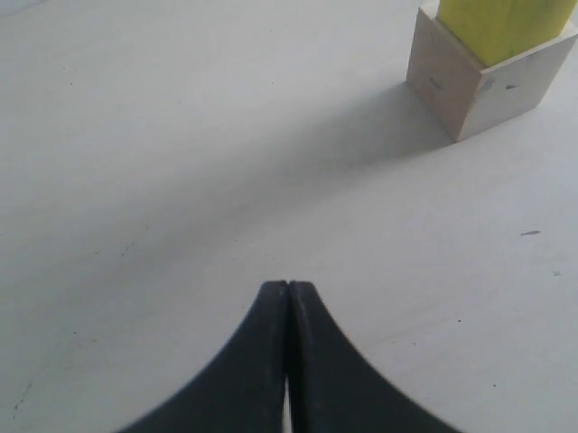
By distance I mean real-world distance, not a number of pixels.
As the crow flies, the spot at pixel <372, 259> to the spot at pixel <262, 174> is 0.116 m.
The straight-line distance between the spot at pixel <526, 294> and the spot at pixel <125, 69> is 0.410 m.
Of the pair the spot at pixel <262, 174> and the spot at pixel <278, 290>, the one farther out is the spot at pixel <262, 174>.
The camera sees the spot at pixel <368, 293> at a depth of 0.317 m.
From the viewpoint of this photo, the spot at pixel <125, 69> is 0.455 m away.
The depth at the spot at pixel <226, 144> is 0.395 m.
The spot at pixel <526, 294> lies at roughly 0.305 m from the camera.
